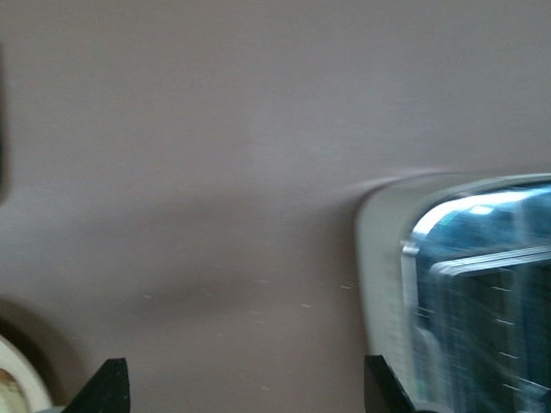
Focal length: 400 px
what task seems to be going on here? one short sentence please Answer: it's not clear, but the robot seems to be moving near some objects without holding anything.
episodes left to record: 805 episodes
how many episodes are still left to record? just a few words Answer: 805 episodes left
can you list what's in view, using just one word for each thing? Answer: surface, container, gripper
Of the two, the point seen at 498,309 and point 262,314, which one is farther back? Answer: Point 262,314
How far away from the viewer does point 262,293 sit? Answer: Around 45.0 cm
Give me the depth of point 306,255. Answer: Around 44.6 cm
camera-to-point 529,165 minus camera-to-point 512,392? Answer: Around 15.7 cm
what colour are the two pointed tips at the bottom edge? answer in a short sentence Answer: they're black.
